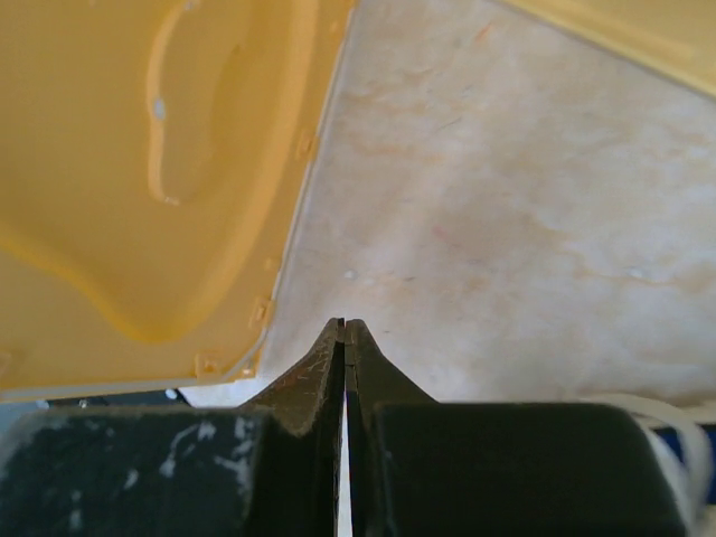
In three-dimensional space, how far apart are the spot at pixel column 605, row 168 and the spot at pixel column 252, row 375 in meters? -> 0.269 metres.
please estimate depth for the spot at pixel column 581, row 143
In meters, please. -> 0.255 metres.
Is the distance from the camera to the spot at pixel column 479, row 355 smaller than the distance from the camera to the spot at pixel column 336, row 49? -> Yes.
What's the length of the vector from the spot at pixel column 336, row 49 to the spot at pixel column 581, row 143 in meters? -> 0.193 metres.
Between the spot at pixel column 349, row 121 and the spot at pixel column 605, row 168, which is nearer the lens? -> The spot at pixel column 605, row 168.
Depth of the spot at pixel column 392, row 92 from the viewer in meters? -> 0.316 metres.
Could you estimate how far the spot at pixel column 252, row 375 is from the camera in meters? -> 0.324 metres.
